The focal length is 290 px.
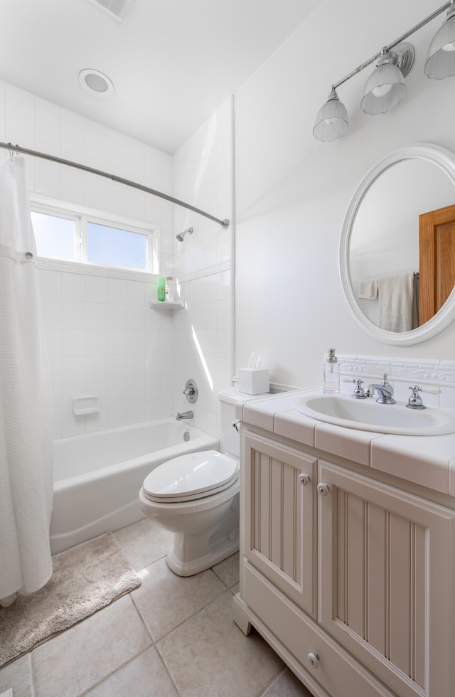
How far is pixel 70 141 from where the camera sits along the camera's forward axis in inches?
81.6

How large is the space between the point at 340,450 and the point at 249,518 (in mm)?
507

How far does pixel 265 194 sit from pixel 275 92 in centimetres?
54

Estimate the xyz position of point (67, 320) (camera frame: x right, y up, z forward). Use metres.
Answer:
(-1.17, 0.21, 2.09)

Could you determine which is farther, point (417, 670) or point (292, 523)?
point (292, 523)

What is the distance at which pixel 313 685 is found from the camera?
82 centimetres

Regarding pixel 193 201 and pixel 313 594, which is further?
pixel 193 201

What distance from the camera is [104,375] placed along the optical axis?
7.42ft

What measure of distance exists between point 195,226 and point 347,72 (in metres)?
1.32

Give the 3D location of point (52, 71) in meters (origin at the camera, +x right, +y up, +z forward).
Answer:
(-1.06, 1.68, 1.73)

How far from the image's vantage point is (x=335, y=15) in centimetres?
130

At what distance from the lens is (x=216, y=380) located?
6.80ft

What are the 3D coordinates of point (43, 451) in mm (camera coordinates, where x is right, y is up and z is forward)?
(-851, -474, 1319)

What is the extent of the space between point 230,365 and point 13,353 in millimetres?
1172

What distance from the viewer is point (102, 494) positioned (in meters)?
1.61

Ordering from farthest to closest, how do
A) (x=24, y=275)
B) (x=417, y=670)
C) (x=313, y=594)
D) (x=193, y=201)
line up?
1. (x=193, y=201)
2. (x=24, y=275)
3. (x=313, y=594)
4. (x=417, y=670)

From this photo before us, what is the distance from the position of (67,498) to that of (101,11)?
243 centimetres

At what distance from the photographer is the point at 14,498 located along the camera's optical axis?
117 cm

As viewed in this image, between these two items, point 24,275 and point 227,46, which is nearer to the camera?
point 24,275

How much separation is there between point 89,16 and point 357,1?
1.26 m

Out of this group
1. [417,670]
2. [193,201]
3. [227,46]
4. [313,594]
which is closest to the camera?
[417,670]

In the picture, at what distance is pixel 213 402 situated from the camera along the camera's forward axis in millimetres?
2109

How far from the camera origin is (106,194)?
225 centimetres
